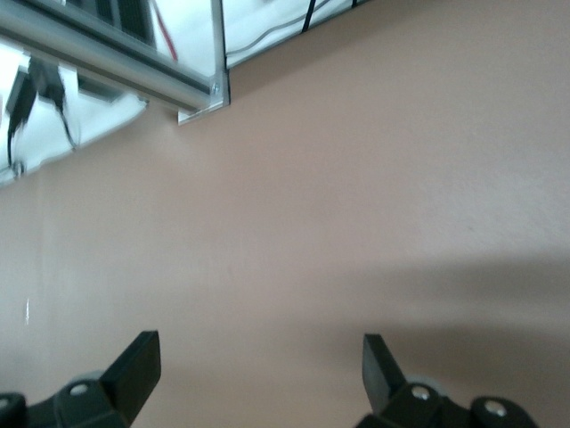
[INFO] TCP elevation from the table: 16.0 centimeters
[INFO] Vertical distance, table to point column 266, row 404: 0.0 centimeters
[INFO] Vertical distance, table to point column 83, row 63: 15.4 centimeters
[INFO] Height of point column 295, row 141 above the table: 0.0 centimeters
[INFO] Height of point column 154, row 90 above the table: 7.9 centimeters
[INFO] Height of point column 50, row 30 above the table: 18.5 centimeters
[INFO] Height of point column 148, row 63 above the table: 9.8 centimeters
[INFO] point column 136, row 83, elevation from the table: 10.2 centimeters
